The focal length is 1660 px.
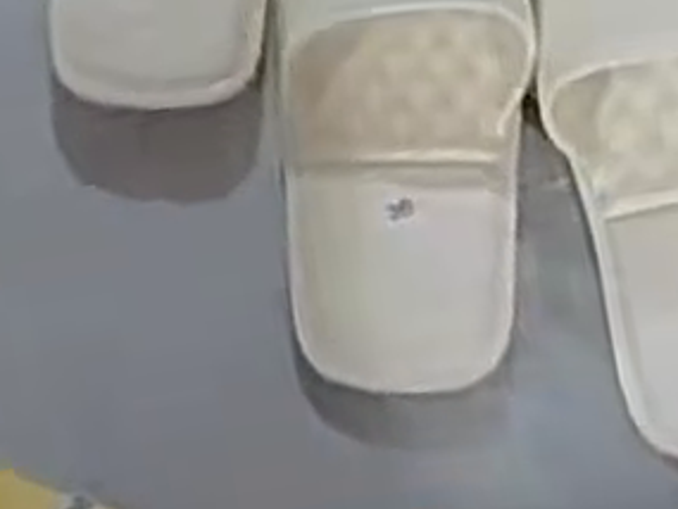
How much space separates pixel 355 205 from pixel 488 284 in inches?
2.18

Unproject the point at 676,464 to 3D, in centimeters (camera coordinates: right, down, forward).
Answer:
(11.6, 7.2, 57.5)

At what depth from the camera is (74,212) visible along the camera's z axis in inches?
23.77

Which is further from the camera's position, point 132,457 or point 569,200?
point 569,200

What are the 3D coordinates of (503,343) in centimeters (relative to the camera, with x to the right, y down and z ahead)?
(5.8, 3.1, 58.3)

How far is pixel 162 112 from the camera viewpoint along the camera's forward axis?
1.995 feet

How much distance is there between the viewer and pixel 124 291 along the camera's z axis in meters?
0.592

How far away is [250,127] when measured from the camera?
2.027ft

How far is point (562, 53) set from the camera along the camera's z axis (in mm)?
617

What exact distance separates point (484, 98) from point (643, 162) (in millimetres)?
64

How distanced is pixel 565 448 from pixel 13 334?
0.641 ft

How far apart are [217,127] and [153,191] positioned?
0.033 meters

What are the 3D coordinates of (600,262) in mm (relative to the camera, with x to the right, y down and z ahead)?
(95, 3, 605)

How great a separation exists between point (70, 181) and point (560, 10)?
193 millimetres

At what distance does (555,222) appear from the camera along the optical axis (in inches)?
24.16

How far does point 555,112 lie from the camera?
24.17 inches

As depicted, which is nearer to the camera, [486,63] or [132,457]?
[132,457]

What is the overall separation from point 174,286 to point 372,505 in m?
0.107

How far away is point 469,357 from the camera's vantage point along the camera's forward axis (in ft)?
1.905

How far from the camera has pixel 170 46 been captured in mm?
618
